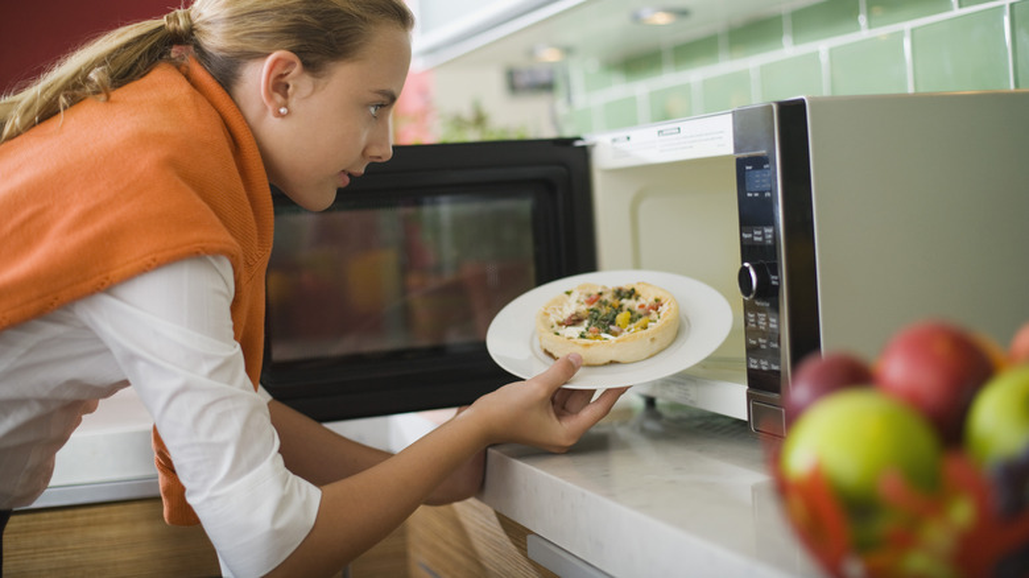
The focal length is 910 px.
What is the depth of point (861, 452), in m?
0.364
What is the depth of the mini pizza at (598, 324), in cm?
92.4
